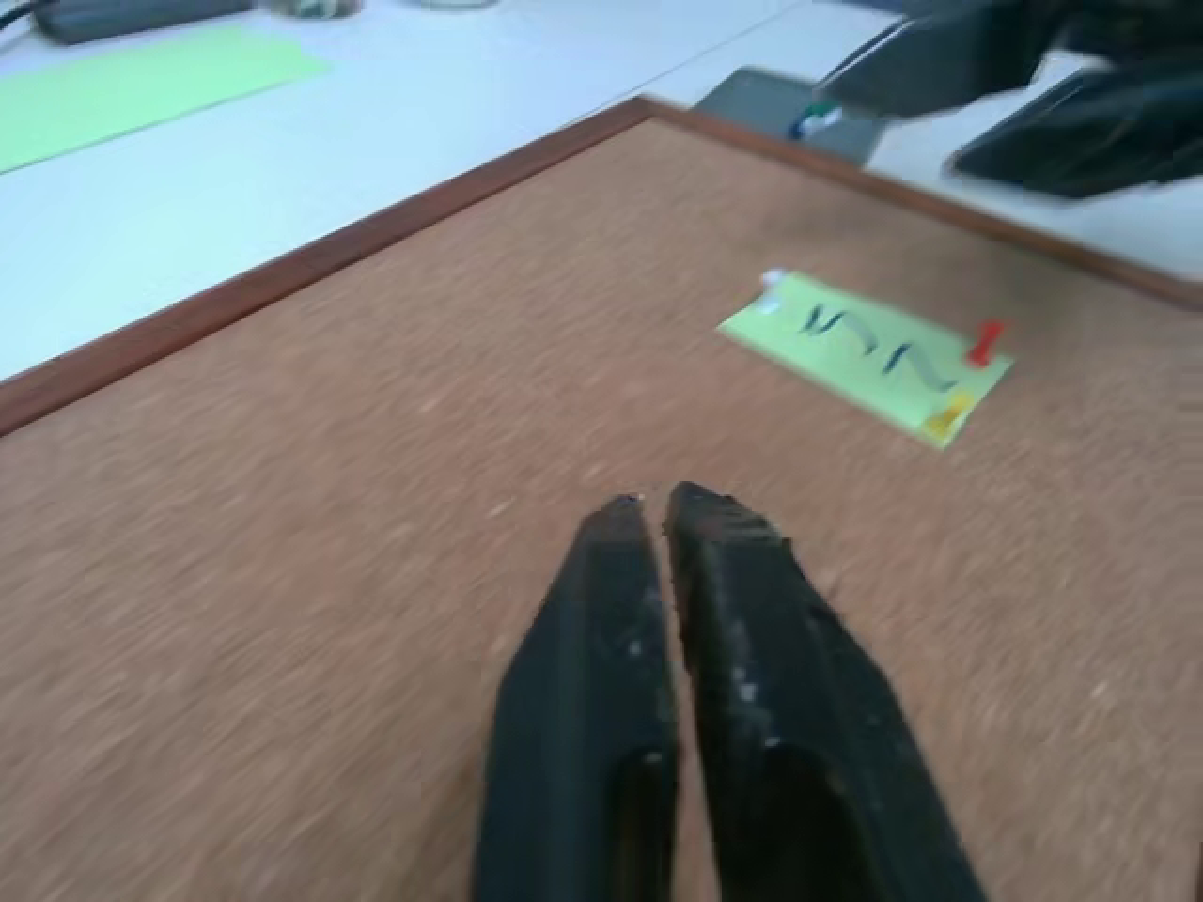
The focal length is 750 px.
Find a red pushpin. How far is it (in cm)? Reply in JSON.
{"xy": [980, 356], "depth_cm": 23.4}
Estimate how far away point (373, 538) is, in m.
0.166
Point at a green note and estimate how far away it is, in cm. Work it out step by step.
Pixel: (891, 361)
Endpoints: (766, 292), (977, 405)
Size in the image = √((977 − 766)² + (405 − 292)²) = 239 px
Actual size ≈ 7.5 cm
Distance = focal length × actual size / size in the image = 750 × 7.5 / 239 = 23.5 cm
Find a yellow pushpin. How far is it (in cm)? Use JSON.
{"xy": [937, 423], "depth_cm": 20.9}
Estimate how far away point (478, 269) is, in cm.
24.8
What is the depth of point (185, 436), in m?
0.184
